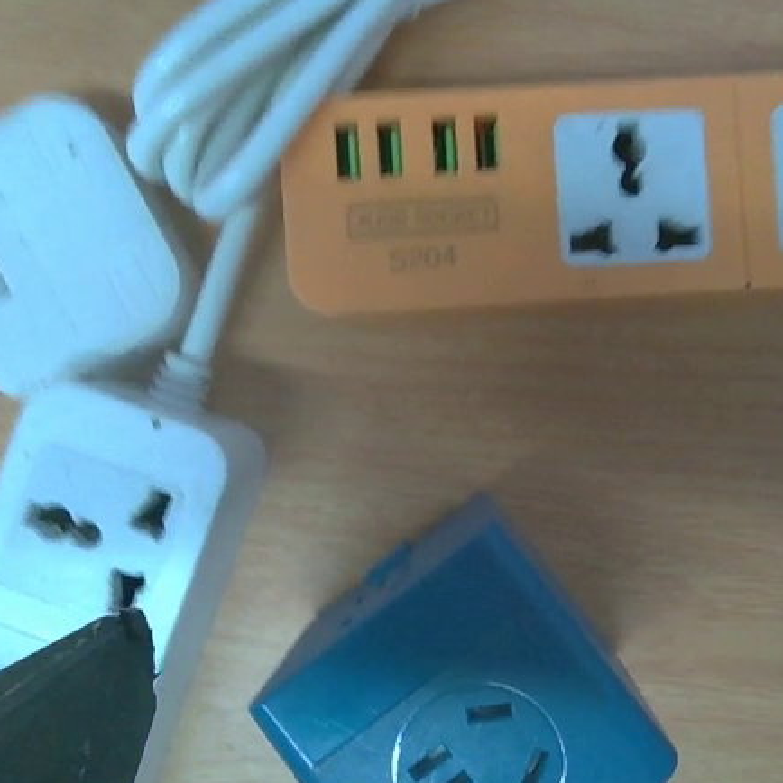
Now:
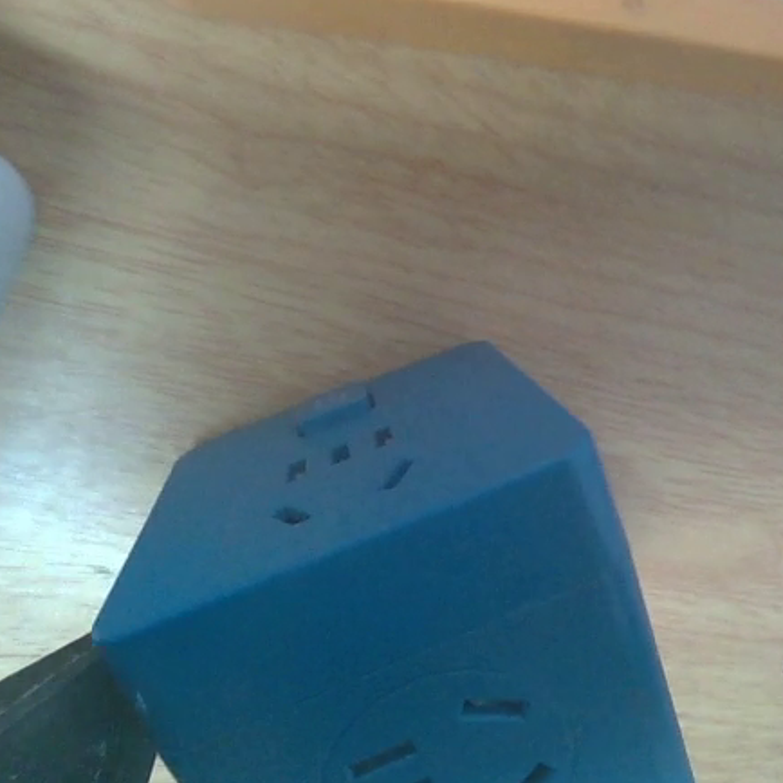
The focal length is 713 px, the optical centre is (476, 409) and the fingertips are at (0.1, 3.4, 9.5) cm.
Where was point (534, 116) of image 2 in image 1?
[561, 348]
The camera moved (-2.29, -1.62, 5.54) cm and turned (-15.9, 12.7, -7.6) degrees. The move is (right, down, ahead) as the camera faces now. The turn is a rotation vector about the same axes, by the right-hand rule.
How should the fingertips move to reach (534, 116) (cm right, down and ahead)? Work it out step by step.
In image 1: (561, 348)
Lens distortion: small
Corrected for the turn = (561, 348) rotated by (15.9, -12.7, 7.6) degrees = (424, 141)
Shift in x = 424 - 534 = -110 px
Pixels from centre = 424 - 476 = -52 px
Depth = (focal length × move right - pixels from centre × move ahead) / shift = (713 × (-2.29) - (-52) × 5.54) / (-110) = (-1632.77 - (-288.08)) / (-110) = -1344.69 / (-110) = 12.2 cm
Right of the camera = (x - centre x) × depth / focal length = (534 - 476) × 12.2 / 713 = 1.0 cm
Down from the camera = (y - centre y) × depth / focal length = (116 - 409) × 12.2 / 713 = -5.0 cm
From the fingertips = (right, down, depth) - fingertips = (1.0, -5.0, 12.2) - (0.1, 3.4, 9.5) = (0.9, -8.4, 2.7) cm
Between the fingers? no
